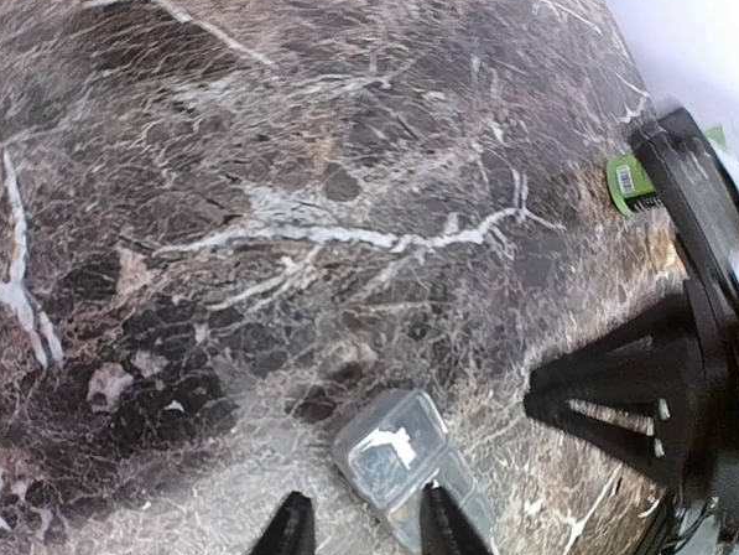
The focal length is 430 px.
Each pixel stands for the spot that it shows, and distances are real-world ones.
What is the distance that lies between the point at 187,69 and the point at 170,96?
0.044ft

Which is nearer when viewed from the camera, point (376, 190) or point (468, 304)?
point (376, 190)

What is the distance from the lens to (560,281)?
0.788ft

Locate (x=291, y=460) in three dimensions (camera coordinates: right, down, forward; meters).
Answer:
(-0.027, 0.064, 0.139)

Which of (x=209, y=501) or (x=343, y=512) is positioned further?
(x=343, y=512)

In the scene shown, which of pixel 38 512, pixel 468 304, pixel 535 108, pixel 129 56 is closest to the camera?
pixel 38 512

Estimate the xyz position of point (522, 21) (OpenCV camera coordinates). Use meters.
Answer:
(0.119, -0.196, 0.272)

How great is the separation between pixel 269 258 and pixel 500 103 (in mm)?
174

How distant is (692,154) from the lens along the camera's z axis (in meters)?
0.10

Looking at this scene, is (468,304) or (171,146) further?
(468,304)

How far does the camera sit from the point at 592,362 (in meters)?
0.15

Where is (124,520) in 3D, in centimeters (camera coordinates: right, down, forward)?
(-7.8, 7.8, 10.5)

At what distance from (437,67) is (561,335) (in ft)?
0.55

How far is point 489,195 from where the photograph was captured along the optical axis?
8.41 inches

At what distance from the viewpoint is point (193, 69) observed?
5.36 inches

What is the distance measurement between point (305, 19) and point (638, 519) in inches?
17.93

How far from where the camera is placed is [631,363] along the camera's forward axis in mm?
135

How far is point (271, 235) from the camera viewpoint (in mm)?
147

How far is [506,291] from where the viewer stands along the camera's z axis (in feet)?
0.69

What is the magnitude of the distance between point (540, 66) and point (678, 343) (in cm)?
23.4

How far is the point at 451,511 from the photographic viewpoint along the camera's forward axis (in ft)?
0.25

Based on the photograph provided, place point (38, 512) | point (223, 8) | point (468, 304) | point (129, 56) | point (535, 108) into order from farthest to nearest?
point (535, 108)
point (468, 304)
point (223, 8)
point (129, 56)
point (38, 512)

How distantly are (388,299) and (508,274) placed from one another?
0.257ft
